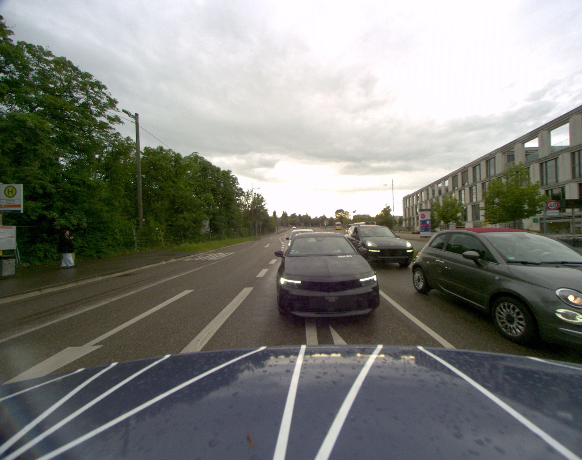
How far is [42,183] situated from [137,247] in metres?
8.84

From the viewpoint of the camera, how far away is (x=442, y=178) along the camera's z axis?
59.3 meters

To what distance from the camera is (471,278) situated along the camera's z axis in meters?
3.45

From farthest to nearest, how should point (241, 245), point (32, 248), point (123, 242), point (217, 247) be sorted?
point (241, 245)
point (217, 247)
point (123, 242)
point (32, 248)

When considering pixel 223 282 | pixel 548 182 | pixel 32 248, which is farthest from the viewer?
pixel 548 182

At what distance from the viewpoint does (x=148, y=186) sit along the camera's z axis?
22400mm

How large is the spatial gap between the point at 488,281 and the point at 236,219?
131ft

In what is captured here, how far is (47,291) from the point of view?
286 inches

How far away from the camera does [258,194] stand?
6766 centimetres

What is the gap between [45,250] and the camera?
1222cm

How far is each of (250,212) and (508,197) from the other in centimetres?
5062

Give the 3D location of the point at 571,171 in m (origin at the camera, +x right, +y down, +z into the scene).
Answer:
(34.44, -7.19, 25.78)

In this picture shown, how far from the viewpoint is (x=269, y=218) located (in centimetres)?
7507

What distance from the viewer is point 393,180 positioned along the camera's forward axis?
39.5m

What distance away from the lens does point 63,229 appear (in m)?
12.6

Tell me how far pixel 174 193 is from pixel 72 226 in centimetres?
1120

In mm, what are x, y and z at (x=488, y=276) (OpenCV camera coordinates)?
(2940, 693, 3177)

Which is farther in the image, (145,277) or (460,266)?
(145,277)

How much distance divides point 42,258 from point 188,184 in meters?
20.8

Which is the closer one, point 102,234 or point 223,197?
point 102,234

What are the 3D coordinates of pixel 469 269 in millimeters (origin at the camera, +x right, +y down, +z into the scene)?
(2819, 626, 3395)

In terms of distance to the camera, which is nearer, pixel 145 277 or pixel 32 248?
pixel 145 277

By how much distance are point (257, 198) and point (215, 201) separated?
73.5 feet
